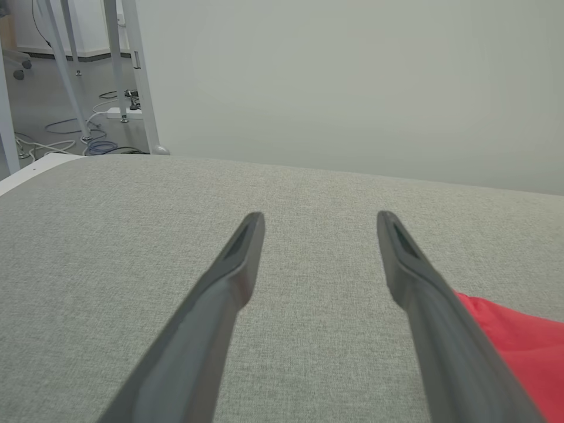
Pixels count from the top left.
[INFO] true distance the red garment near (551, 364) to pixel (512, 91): 57 centimetres
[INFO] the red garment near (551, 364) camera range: 17 centimetres
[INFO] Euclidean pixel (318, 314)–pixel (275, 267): 6 centimetres
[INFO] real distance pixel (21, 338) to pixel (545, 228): 54 centimetres
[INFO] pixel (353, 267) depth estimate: 26 centimetres
